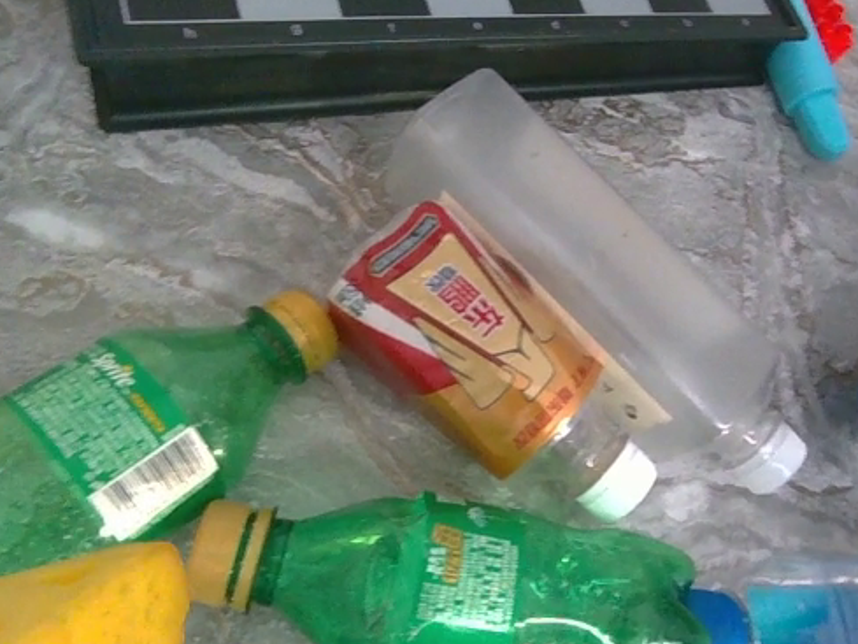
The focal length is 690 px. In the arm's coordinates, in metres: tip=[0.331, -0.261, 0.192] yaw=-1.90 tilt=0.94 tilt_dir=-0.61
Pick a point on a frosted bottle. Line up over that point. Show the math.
Frosted bottle: pixel (595, 285)
Going straight down, the gripper lands at: (385, 613)
Offset right in the picture ~ 0.068 m
Offset up in the picture ~ 0.114 m
Picture right, in the arm's axes = (cos(yaw), sin(yaw)) = (cos(-1.90), sin(-1.90)) = (-0.323, -0.946)
Picture up, in the arm's axes = (-sin(yaw), cos(yaw)) = (0.946, -0.323)
Move = offset right * picture right + offset up * picture up = 0.068 * (-0.323, -0.946) + 0.114 * (0.946, -0.323) = (0.086, -0.101) m
Target = tip + move = (0.331, -0.261) + (0.086, -0.101) = (0.417, -0.362) m
Length of the move = sqrt(0.086**2 + (-0.101)**2) = 0.133 m
Lined up to begin with (within 0.02 m)? 0.133 >= 0.02, so no
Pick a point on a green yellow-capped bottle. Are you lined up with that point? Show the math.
Green yellow-capped bottle: pixel (492, 601)
Going straight down, the gripper lands at: (385, 613)
Offset right in the picture ~ 0.029 m
Offset up in the picture ~ 0.004 m
Picture right, in the arm's axes = (cos(yaw), sin(yaw)) = (cos(-1.90), sin(-1.90)) = (-0.323, -0.946)
Picture up, in the arm's axes = (-sin(yaw), cos(yaw)) = (0.946, -0.323)
Move = offset right * picture right + offset up * picture up = 0.029 * (-0.323, -0.946) + 0.004 * (0.946, -0.323) = (-0.006, -0.029) m
Target = tip + move = (0.331, -0.261) + (-0.006, -0.029) = (0.325, -0.290) m
Length of the move = sqrt((-0.006)**2 + (-0.029)**2) = 0.030 m
Lined up (within 0.02 m)? 0.030 >= 0.02, so no
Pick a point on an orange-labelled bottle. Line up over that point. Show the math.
Orange-labelled bottle: pixel (474, 339)
Going straight down, the gripper lands at: (385, 613)
Offset right in the picture ~ 0.022 m
Offset up in the picture ~ 0.085 m
Picture right, in the arm's axes = (cos(yaw), sin(yaw)) = (cos(-1.90), sin(-1.90)) = (-0.323, -0.946)
Picture up, in the arm's axes = (-sin(yaw), cos(yaw)) = (0.946, -0.323)
Move = offset right * picture right + offset up * picture up = 0.022 * (-0.323, -0.946) + 0.085 * (0.946, -0.323) = (0.073, -0.048) m
Target = tip + move = (0.331, -0.261) + (0.073, -0.048) = (0.404, -0.309) m
Length of the move = sqrt(0.073**2 + (-0.048)**2) = 0.087 m
Lined up to begin with (within 0.02 m)? 0.087 >= 0.02, so no
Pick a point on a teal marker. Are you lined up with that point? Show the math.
Teal marker: pixel (799, 65)
Going straight down, the gripper lands at: (385, 613)
Offset right in the picture ~ 0.216 m
Offset up in the picture ~ 0.293 m
Picture right, in the arm's axes = (cos(yaw), sin(yaw)) = (cos(-1.90), sin(-1.90)) = (-0.323, -0.946)
Picture up, in the arm's axes = (-sin(yaw), cos(yaw)) = (0.946, -0.323)
Move = offset right * picture right + offset up * picture up = 0.216 * (-0.323, -0.946) + 0.293 * (0.946, -0.323) = (0.207, -0.299) m
Target = tip + move = (0.331, -0.261) + (0.207, -0.299) = (0.538, -0.560) m
Length of the move = sqrt(0.207**2 + (-0.299)**2) = 0.364 m
Lined up (within 0.02 m)? 0.364 >= 0.02, so no
